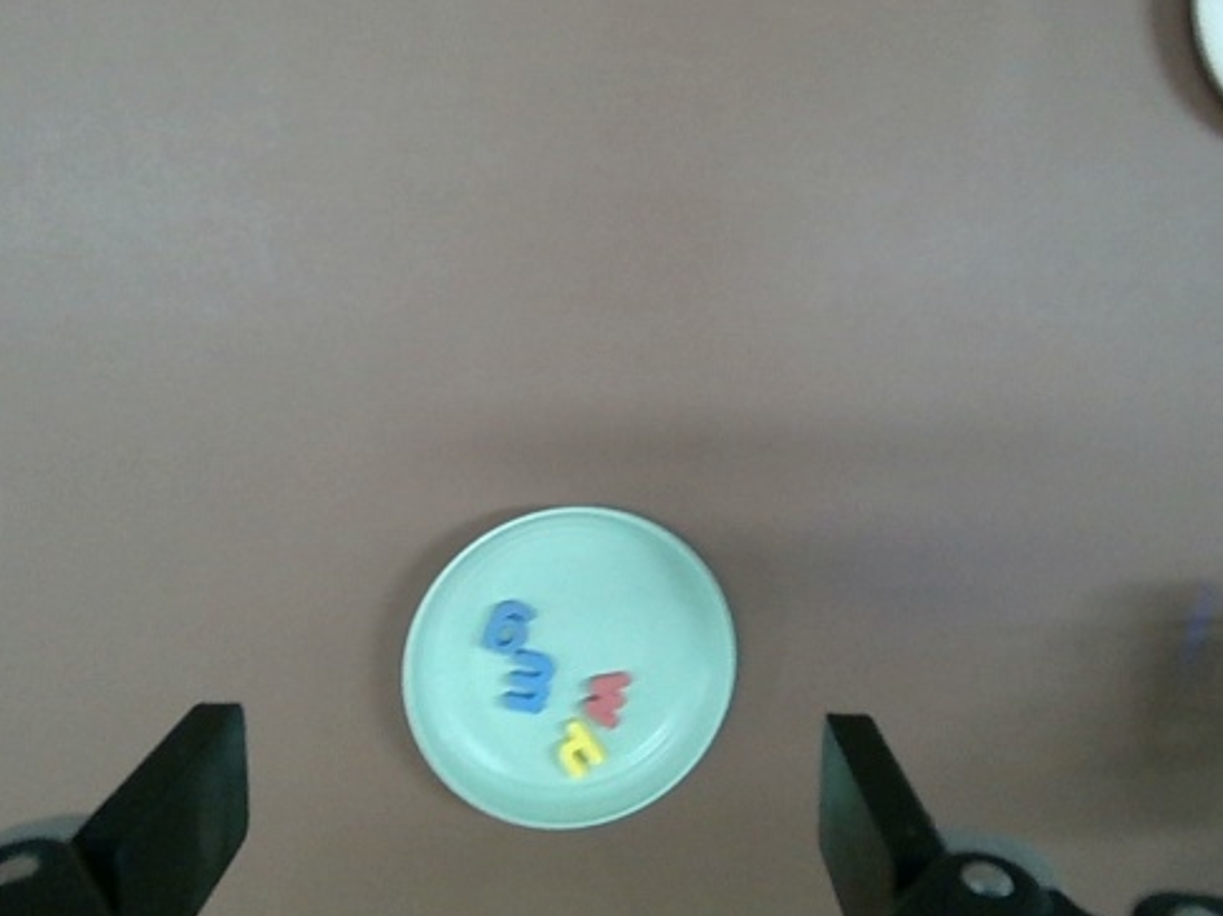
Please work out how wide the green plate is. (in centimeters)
20.1

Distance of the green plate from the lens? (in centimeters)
60.4

